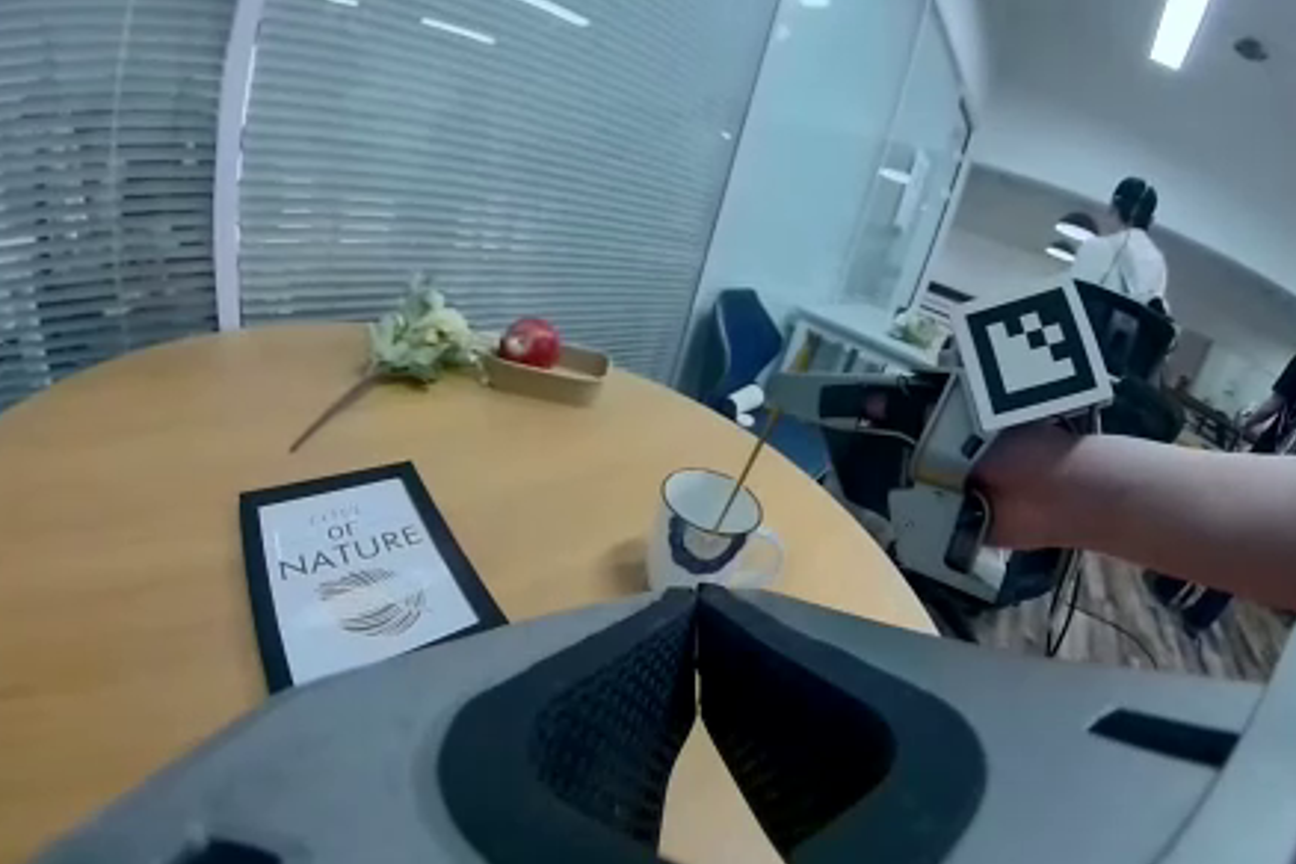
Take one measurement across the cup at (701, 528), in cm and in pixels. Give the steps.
Actual size ≈ 7.7 cm
Opposite edges: (656, 530), (763, 526)
Apparent size = √((763 − 656)² + (530 − 526)²) = 107 px
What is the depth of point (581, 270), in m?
0.980
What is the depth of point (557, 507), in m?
0.404
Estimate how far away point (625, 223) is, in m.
1.012
